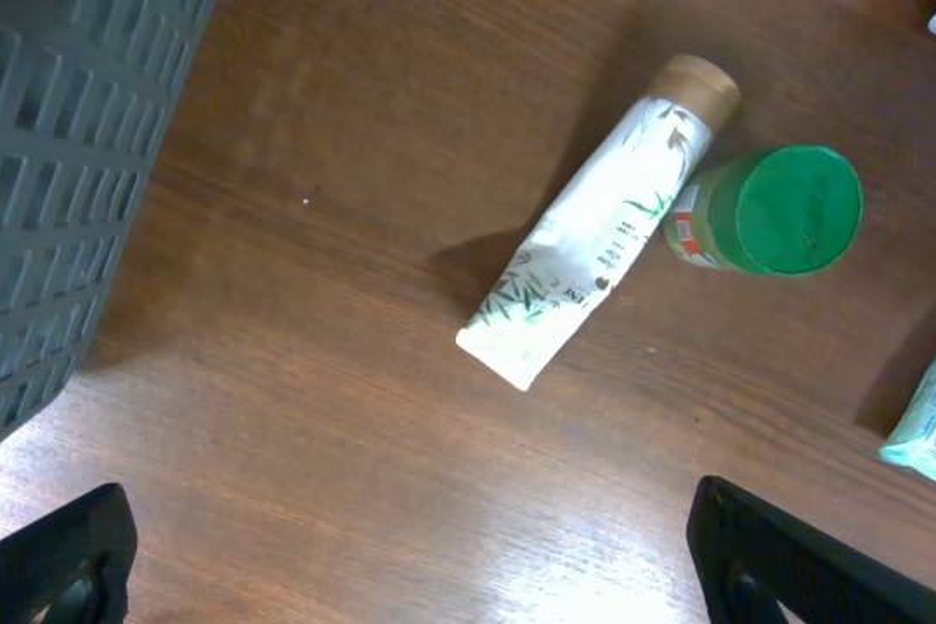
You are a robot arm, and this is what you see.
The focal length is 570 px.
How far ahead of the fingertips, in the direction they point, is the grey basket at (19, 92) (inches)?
About 5 in.
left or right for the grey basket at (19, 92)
Left.
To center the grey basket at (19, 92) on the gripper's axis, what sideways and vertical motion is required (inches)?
Left 5 in, up 2 in.
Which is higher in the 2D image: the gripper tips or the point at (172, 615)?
The gripper tips.
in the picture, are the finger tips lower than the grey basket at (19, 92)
Yes.
